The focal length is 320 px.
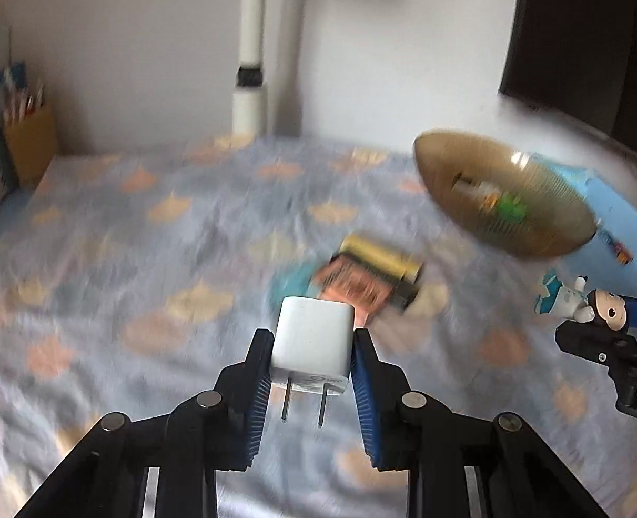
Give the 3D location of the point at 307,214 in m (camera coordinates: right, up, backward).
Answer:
(-0.012, 0.048, -0.346)

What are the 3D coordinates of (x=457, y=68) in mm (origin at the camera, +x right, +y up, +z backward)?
(216, 291, -401)

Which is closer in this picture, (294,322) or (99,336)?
(294,322)

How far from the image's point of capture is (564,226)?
33.4 cm

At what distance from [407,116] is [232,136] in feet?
0.881

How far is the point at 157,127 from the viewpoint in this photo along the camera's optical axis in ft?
1.399

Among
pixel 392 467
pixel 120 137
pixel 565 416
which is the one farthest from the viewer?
pixel 120 137

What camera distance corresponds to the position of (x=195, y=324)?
22.9 centimetres

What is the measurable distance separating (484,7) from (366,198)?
365mm

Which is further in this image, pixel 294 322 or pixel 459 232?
pixel 459 232

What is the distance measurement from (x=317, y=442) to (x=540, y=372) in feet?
0.636

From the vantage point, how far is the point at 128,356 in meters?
0.198

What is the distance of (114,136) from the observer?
1.385ft

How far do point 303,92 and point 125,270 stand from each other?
340 millimetres

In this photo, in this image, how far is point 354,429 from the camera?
18.2 cm

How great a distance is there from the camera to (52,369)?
173 mm

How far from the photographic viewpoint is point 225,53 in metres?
0.370
